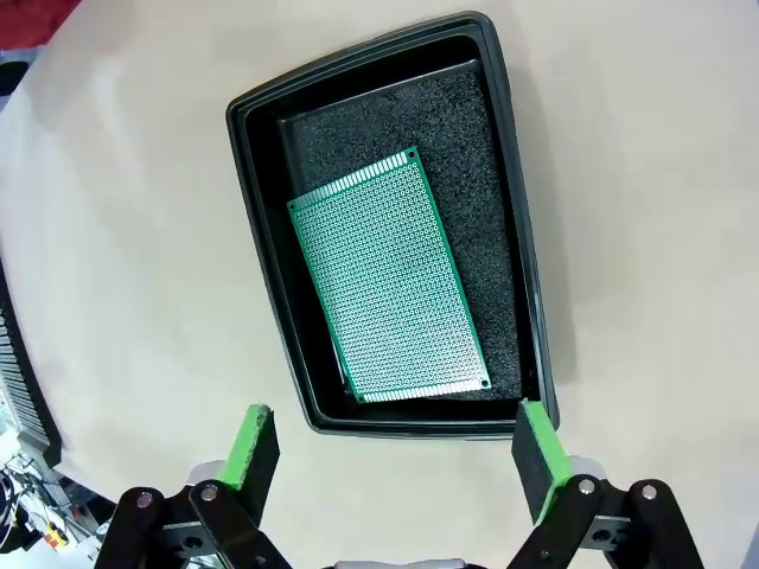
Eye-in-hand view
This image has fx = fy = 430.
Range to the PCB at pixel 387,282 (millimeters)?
Approx. 212 mm
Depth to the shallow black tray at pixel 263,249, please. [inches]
Approx. 8.4 in
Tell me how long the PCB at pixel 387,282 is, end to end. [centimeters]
Approx. 12.2 cm
